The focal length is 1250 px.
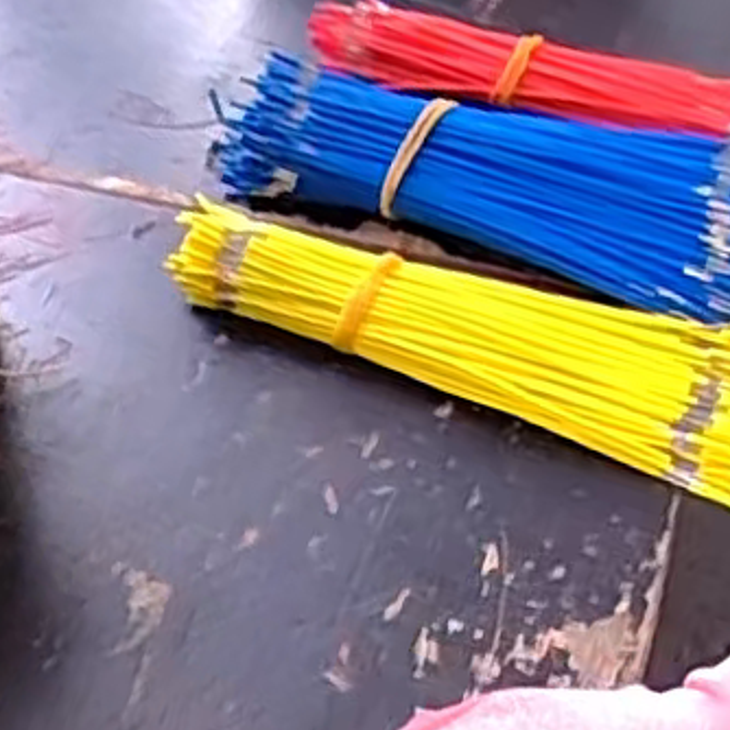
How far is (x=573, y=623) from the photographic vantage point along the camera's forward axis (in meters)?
0.41

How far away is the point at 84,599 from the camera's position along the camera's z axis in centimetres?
43.0

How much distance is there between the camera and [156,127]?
24.02 inches

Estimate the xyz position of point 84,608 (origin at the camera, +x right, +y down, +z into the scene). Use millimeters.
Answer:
(-97, 84, 428)

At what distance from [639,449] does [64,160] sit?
30.7 centimetres

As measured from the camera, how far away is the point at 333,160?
21.47 inches

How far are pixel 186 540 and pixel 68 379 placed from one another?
0.10m

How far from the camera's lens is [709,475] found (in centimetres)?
44.2

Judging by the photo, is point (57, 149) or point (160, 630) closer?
point (160, 630)

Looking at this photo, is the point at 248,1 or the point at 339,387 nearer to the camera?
the point at 339,387

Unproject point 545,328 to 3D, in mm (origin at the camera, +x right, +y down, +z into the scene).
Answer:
(68, -14, 480)

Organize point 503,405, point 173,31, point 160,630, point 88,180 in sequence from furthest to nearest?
point 173,31 → point 88,180 → point 503,405 → point 160,630

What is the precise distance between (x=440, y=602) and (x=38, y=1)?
452 mm

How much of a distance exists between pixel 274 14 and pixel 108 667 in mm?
402

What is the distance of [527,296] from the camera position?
0.49 metres

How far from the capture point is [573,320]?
1.588 feet

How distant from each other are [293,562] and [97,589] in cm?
6.9

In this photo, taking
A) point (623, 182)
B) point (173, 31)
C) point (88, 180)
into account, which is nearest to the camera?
point (623, 182)

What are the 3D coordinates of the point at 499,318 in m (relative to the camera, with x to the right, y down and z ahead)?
(0.052, -0.018, 0.485)

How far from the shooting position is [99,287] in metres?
0.54

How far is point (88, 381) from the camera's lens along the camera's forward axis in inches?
19.76

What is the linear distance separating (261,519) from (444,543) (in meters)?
0.07
